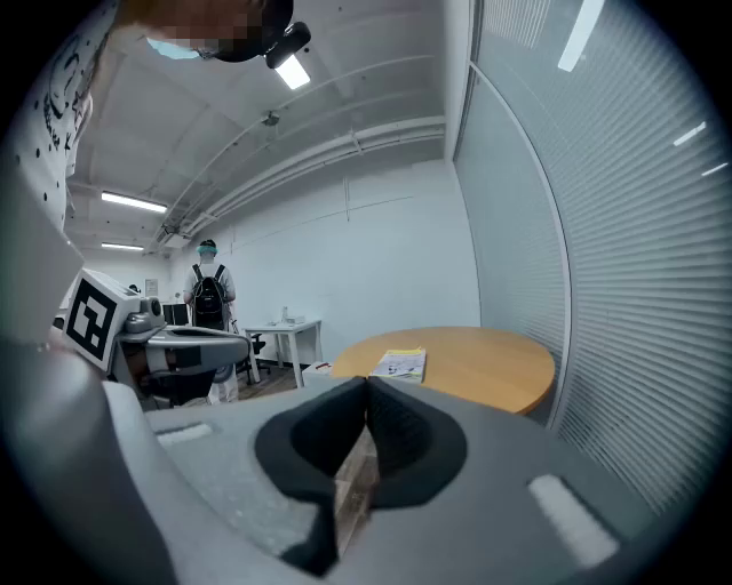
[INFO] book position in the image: (400, 363)
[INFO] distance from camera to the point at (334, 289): 2.30 m
